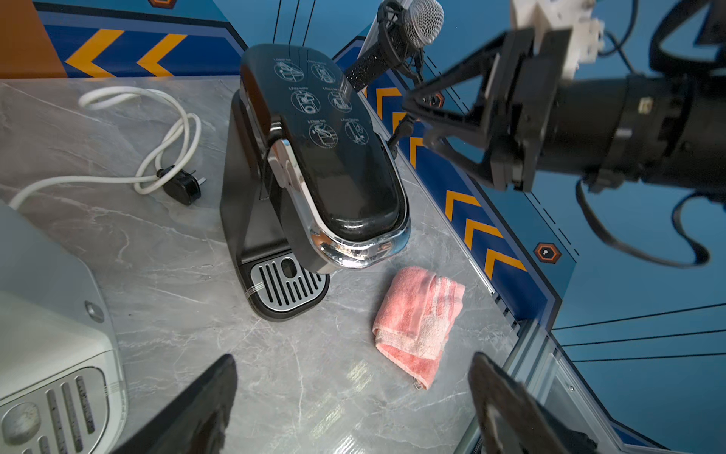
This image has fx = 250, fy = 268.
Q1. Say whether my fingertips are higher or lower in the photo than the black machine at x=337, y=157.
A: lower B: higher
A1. A

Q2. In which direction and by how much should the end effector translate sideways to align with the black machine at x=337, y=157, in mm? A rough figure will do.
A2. Left: 13 millimeters.

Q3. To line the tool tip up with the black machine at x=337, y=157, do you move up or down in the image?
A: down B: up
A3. B

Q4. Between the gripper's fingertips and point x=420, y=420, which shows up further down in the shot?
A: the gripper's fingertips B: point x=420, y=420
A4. B

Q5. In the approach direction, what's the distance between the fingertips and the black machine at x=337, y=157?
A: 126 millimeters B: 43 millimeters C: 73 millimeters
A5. A

